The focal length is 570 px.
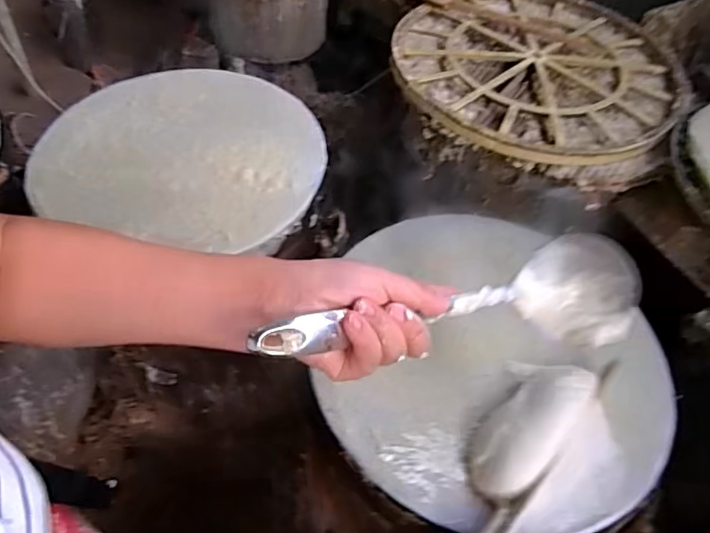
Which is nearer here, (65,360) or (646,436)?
(646,436)

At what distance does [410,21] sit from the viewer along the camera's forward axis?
851 millimetres

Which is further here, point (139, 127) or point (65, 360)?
point (65, 360)

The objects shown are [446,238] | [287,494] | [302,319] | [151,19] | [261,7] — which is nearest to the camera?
[302,319]

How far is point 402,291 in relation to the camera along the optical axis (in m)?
0.355

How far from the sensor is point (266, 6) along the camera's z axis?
1582mm

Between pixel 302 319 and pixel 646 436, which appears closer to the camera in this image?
pixel 302 319

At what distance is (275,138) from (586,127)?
0.404 m

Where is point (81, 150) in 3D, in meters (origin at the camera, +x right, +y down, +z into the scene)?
(-0.355, -0.150, 0.725)

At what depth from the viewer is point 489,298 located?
1.445ft

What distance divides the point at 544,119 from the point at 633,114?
0.124m

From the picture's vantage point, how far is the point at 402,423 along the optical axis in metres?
0.539

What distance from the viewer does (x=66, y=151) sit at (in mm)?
720

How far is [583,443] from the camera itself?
0.534 metres

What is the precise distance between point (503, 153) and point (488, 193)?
0.121 m

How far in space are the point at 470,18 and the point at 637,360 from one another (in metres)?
0.565

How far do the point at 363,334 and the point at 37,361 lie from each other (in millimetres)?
803

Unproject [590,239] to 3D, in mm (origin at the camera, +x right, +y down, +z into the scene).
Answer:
(197, -23, 478)

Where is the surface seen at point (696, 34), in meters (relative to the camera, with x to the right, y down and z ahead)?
(0.607, -0.413, 1.009)

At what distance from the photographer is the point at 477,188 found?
32.92 inches

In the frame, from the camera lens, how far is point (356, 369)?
1.159 ft

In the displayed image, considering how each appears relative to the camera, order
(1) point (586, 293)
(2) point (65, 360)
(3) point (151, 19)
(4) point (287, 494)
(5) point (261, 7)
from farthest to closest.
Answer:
(3) point (151, 19) > (5) point (261, 7) > (4) point (287, 494) > (2) point (65, 360) > (1) point (586, 293)

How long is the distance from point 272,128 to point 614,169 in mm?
438
